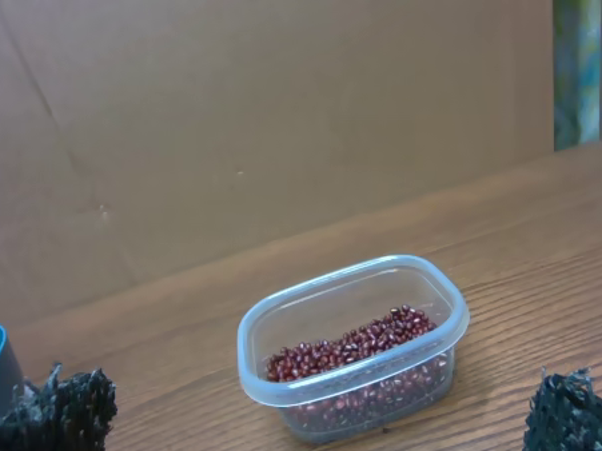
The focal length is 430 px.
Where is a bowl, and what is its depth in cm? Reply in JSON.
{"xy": [337, 402], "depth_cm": 27.4}
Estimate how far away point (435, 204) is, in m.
0.617
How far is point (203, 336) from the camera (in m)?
0.467
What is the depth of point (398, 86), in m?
0.594
